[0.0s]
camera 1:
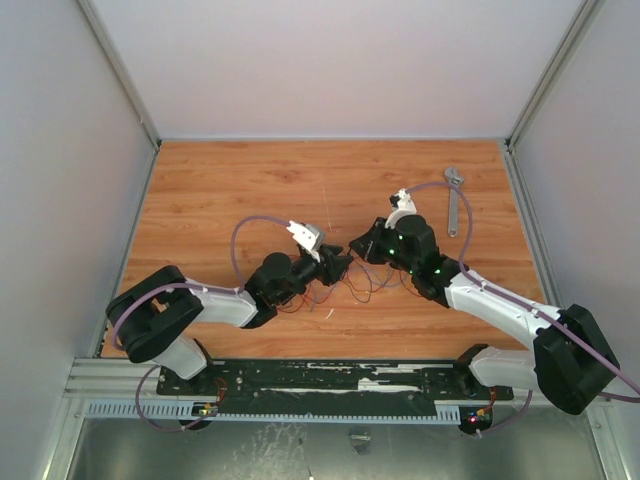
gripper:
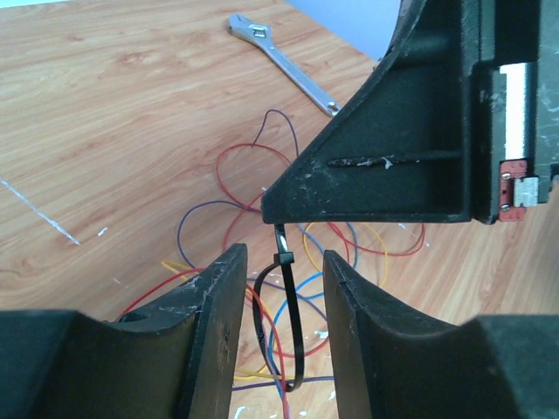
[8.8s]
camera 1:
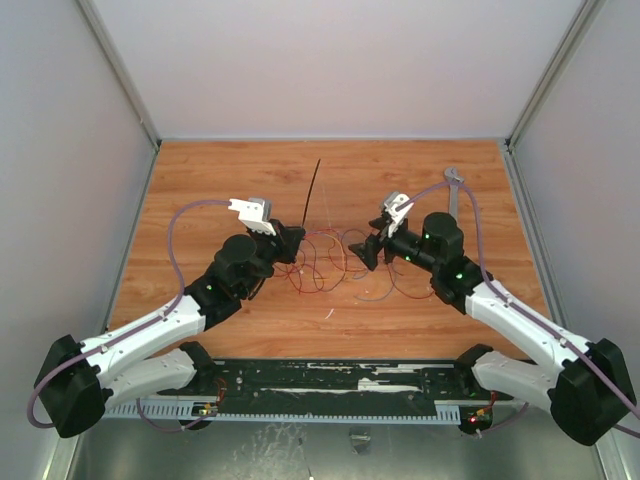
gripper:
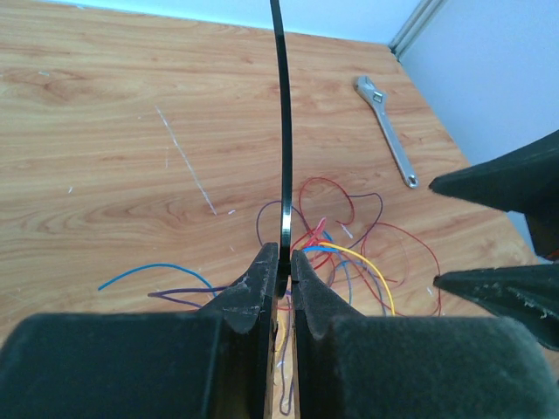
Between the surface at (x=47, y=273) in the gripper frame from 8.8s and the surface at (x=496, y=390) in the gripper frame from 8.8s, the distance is 13.7 inches.
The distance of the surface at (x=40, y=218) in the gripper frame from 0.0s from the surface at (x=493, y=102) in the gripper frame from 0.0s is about 12.1 inches.
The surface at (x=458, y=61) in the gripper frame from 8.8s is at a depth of 28.6 inches.
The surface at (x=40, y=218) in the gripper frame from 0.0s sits 10.5 inches from the camera.
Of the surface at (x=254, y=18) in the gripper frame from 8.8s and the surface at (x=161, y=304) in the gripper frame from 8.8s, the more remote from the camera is the surface at (x=254, y=18) in the gripper frame from 8.8s.
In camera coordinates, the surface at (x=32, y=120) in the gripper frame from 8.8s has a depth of 14.1 inches.
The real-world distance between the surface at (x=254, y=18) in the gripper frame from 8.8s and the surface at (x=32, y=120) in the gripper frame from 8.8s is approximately 16.5 inches.
